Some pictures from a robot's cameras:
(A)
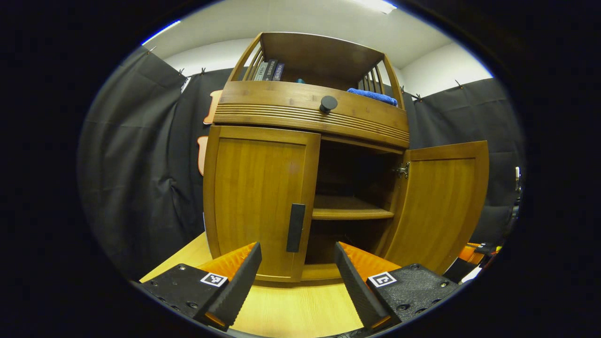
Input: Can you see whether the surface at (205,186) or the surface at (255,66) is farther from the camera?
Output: surface at (255,66)
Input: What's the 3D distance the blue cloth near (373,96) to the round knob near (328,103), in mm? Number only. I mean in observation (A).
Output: 203
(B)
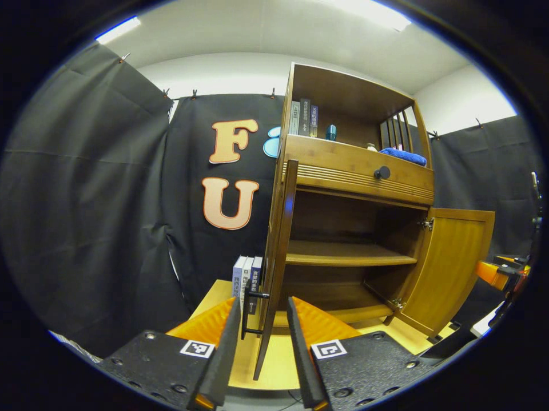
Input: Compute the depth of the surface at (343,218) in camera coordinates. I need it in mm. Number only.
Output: 820
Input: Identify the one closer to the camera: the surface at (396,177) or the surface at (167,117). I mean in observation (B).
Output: surface at (396,177)
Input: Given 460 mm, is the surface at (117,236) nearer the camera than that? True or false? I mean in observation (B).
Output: false
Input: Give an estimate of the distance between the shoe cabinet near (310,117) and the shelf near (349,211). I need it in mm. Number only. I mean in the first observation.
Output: 320
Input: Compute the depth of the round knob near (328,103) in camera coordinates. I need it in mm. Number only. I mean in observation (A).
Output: 304
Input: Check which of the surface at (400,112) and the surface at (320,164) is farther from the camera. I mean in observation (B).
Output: surface at (400,112)
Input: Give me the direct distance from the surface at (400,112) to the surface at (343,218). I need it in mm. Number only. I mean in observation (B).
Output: 708
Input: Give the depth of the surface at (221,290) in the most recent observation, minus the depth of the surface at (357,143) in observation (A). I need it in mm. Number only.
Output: 464
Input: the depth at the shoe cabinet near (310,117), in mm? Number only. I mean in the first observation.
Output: 339
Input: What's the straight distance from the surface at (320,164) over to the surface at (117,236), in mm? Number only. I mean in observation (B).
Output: 890
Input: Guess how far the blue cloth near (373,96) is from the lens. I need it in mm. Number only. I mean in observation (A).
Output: 376
